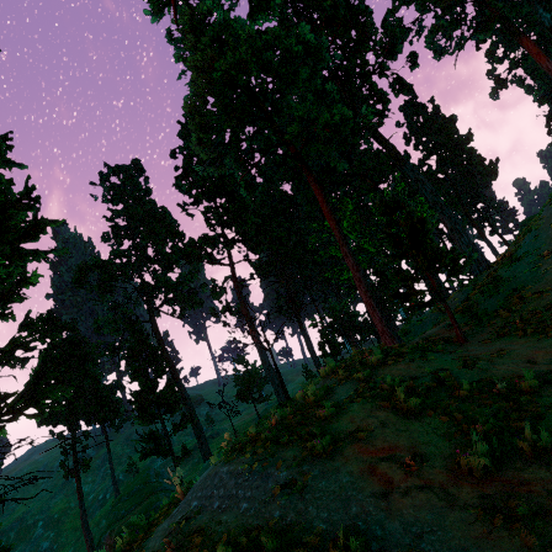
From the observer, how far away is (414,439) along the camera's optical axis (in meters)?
7.19

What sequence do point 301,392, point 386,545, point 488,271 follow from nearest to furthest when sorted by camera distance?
point 386,545 → point 301,392 → point 488,271

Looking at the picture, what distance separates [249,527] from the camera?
21.5ft

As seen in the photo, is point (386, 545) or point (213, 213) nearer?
point (386, 545)

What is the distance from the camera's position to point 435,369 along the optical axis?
1020 cm

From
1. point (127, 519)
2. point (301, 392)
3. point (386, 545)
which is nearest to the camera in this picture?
point (386, 545)

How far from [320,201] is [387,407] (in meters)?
12.7

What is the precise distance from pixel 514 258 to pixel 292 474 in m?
16.9

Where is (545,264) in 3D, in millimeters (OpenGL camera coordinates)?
(10945, 480, -15894)

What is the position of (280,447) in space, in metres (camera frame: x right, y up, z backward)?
(0.09, -3.58, -8.23)

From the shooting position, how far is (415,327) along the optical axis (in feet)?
76.6

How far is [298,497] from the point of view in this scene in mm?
6633

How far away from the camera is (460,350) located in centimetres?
1205

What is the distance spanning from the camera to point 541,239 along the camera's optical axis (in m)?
17.5

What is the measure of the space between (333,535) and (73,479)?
81338mm

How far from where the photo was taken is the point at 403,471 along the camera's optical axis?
20.8ft

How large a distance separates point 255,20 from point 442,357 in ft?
33.5

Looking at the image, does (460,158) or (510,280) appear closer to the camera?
(510,280)

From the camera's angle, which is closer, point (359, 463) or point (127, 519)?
point (359, 463)

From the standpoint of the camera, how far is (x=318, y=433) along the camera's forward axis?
773 cm

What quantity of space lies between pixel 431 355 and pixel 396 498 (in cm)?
650

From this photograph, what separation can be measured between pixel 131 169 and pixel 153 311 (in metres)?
17.3

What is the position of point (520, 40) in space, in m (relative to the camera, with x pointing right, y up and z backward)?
(20.68, 19.96, -33.02)
